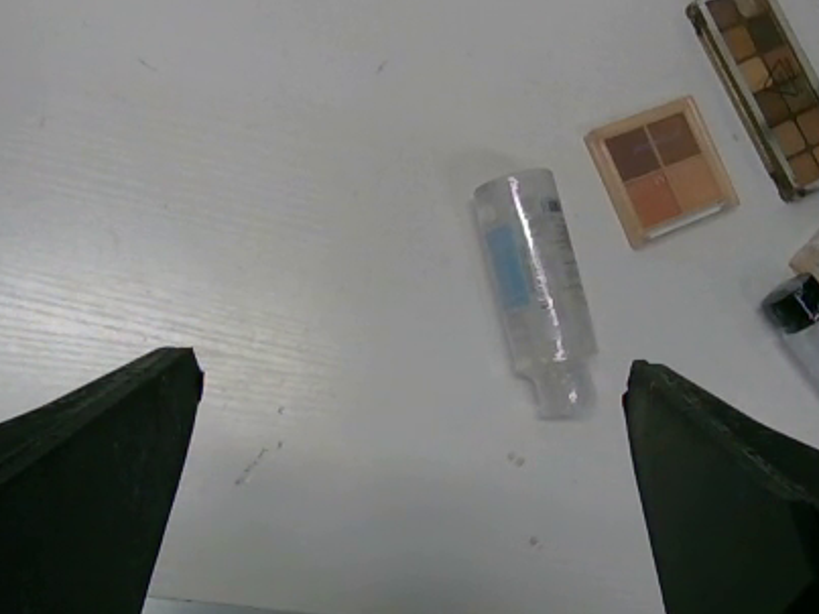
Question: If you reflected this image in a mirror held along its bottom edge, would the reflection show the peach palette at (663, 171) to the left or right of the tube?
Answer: right

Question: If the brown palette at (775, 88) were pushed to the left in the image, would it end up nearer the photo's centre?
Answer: yes

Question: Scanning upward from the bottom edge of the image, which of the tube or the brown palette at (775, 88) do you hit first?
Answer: the tube

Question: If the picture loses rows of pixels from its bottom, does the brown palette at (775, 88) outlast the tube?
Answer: yes

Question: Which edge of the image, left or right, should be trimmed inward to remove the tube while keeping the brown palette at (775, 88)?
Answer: left

